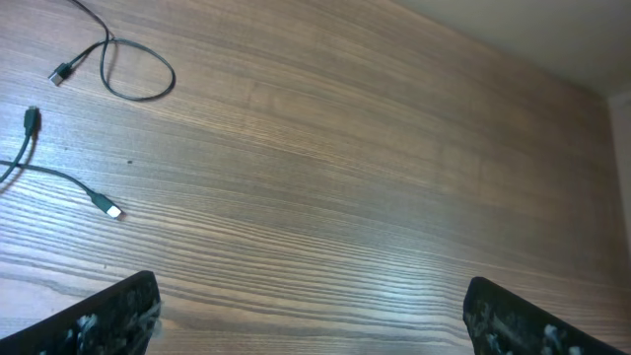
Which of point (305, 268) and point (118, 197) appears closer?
point (118, 197)

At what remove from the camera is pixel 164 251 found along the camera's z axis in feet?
1.359

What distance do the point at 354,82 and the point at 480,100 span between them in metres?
0.312

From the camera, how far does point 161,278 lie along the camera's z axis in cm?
40.7

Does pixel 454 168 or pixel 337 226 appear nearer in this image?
pixel 337 226

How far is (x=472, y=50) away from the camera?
725mm

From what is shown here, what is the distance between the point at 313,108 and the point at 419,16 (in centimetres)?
35.7

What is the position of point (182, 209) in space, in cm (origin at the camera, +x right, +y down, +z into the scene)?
(-18.1, 4.3, 43.4)

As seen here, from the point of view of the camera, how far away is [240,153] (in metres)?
0.479

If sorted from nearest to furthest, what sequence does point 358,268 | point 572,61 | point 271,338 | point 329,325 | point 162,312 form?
point 162,312 < point 271,338 < point 329,325 < point 358,268 < point 572,61

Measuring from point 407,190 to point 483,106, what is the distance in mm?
297

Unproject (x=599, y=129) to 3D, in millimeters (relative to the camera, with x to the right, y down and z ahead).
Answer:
(755, -128, 843)

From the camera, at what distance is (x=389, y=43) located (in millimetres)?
637

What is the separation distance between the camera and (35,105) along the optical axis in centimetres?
39.8

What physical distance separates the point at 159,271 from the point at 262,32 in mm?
405

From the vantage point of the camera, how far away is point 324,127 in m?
0.541

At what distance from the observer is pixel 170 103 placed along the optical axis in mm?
458

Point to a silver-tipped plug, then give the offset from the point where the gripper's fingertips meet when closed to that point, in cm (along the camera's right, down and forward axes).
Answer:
(112,209), offset (-25.6, 0.6, 30.5)
